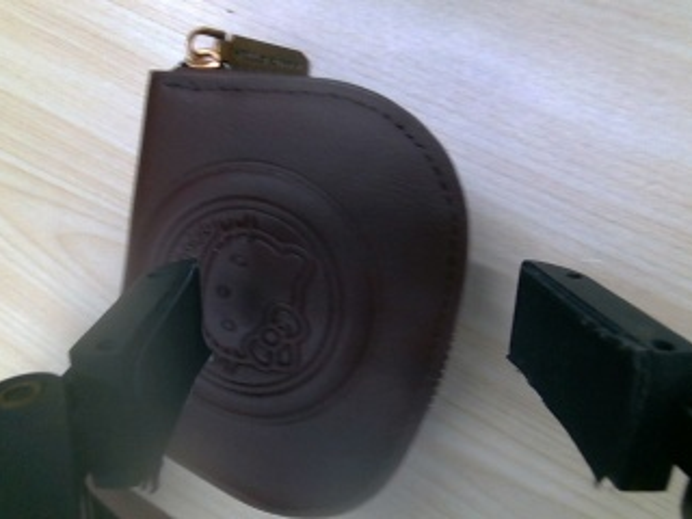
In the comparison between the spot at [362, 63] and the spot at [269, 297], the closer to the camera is the spot at [269, 297].
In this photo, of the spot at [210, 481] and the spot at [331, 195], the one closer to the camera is the spot at [331, 195].
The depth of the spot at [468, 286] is 13.0 cm.
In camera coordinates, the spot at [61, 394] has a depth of 6.1 cm.
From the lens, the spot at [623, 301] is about 8.1 cm away.
